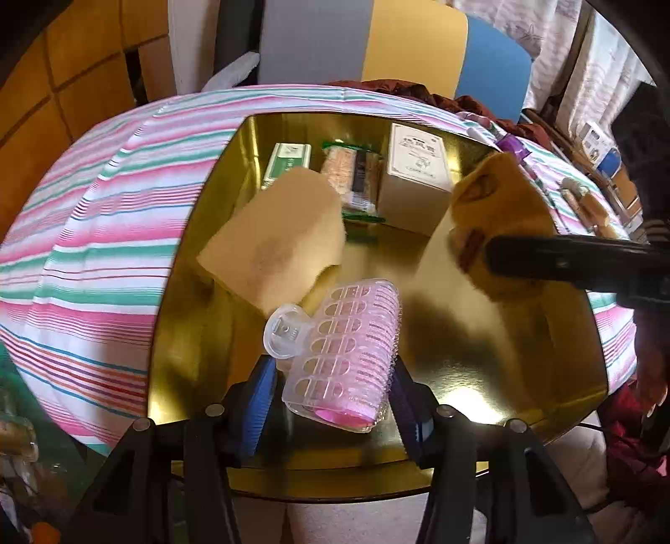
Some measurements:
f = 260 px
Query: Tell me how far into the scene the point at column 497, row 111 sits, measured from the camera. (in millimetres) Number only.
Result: 718
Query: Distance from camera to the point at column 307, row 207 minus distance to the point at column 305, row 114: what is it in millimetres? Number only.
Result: -70
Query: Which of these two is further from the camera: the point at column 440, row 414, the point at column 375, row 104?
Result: point at column 375, row 104
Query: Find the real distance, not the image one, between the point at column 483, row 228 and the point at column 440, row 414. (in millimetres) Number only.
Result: 89
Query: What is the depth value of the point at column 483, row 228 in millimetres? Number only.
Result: 107
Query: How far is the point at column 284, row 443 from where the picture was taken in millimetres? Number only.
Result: 120
